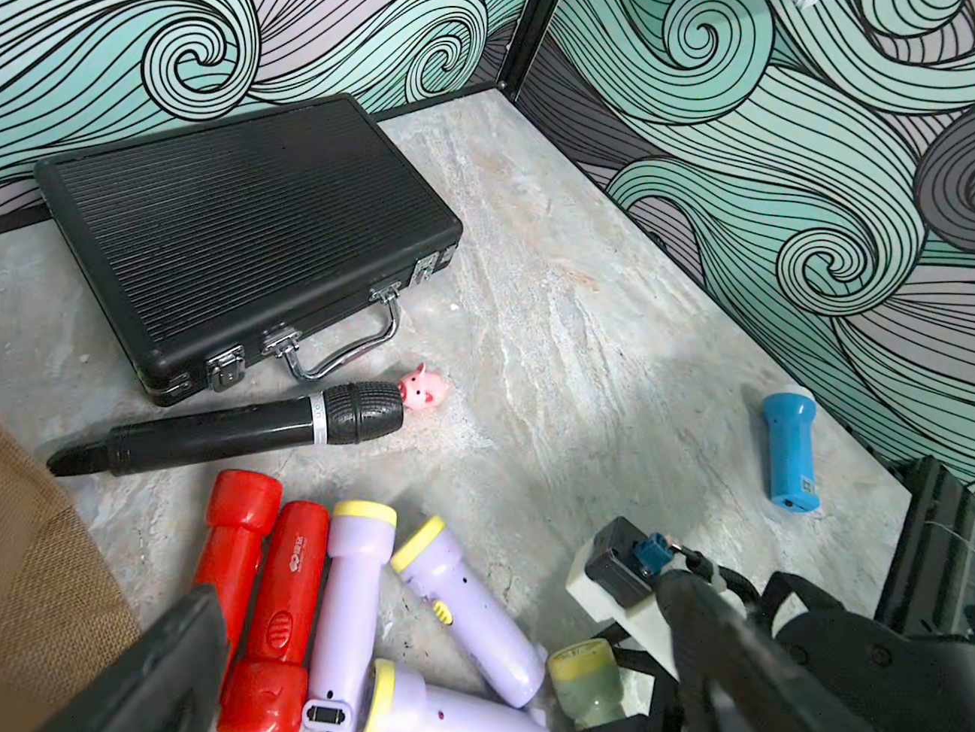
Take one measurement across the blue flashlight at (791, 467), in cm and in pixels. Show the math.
Physical span ≈ 11.3 cm
Edges: (790, 392), (792, 511)
Apparent span = √((792 - 790)² + (511 - 392)²) = 119 px
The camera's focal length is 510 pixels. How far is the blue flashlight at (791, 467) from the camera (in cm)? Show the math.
Depth = focal length × physical span / apparent span = 510 × 11.3 / 119 = 48.4 cm
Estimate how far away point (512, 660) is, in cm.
33.5
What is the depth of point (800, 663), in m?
0.206
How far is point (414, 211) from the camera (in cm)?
47.8
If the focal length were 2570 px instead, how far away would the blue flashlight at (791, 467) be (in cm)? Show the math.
Depth = focal length × physical span / apparent span = 2570 × 11.3 / 119 = 244.0 cm
